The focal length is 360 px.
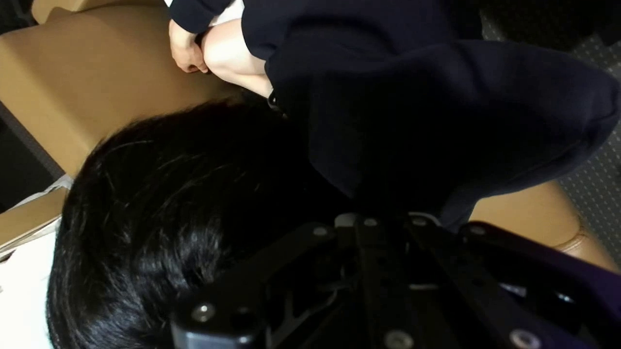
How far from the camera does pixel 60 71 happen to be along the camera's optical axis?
72.3 centimetres

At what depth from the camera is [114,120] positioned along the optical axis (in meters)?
0.742

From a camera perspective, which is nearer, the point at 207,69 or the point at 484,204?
the point at 207,69

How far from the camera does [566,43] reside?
3.720ft

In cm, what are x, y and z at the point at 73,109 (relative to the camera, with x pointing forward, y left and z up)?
(71.6, 47.9, 13.2)

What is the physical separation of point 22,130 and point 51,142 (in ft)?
4.977

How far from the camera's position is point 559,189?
0.922 meters

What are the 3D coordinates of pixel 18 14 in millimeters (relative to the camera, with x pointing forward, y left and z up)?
(1463, 1206, 661)

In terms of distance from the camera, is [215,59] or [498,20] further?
[498,20]

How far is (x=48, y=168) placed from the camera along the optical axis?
6.354 ft

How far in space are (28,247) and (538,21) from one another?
162.3 centimetres

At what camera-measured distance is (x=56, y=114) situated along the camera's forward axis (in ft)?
2.336

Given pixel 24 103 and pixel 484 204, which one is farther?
pixel 484 204

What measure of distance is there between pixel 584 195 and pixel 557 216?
51.2 centimetres

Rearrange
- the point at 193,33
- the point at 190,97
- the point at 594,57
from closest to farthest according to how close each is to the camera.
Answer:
1. the point at 193,33
2. the point at 190,97
3. the point at 594,57

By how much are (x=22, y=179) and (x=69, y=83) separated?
1.751 meters

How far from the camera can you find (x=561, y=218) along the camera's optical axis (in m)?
0.918

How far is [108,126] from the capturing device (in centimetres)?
73.5

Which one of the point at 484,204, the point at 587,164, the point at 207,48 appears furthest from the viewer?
the point at 587,164

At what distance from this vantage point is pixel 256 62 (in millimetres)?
777

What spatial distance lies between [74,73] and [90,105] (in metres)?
0.075

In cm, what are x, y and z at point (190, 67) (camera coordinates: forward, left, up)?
(80.2, 27.4, 24.4)

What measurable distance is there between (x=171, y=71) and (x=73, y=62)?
195mm
